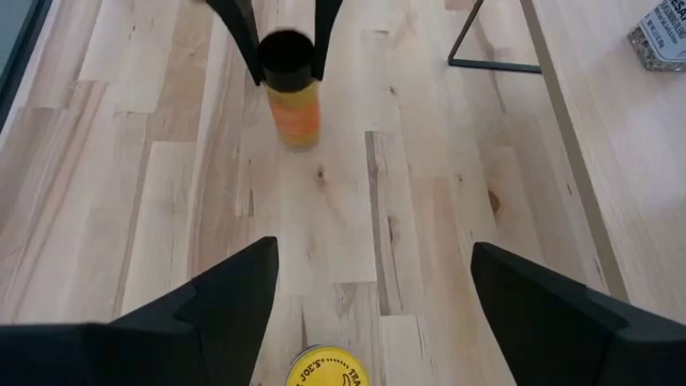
Is the gripper pointing at the yellow lid tightly enough, meaning within 5 cm?
Nope
Which way is the green-lidded spice jar at 658,33, left or right of the gripper jaws? Answer in a sentence.
Measured against the claw, the green-lidded spice jar at 658,33 lies right.
Approach-axis distance from fingertips to the green-lidded spice jar at 658,33, please. Give it in centimeters. Answer in a sentence.
The forward distance from the fingertips along the approach axis to the green-lidded spice jar at 658,33 is 18.9 cm.
Tell me the along-axis distance from the gripper's tips to the yellow lid. Give it in centimeters. Answer in a sentence.
Along the gripper's pointing direction, the yellow lid lies ahead of the fingertips by 5.4 cm.
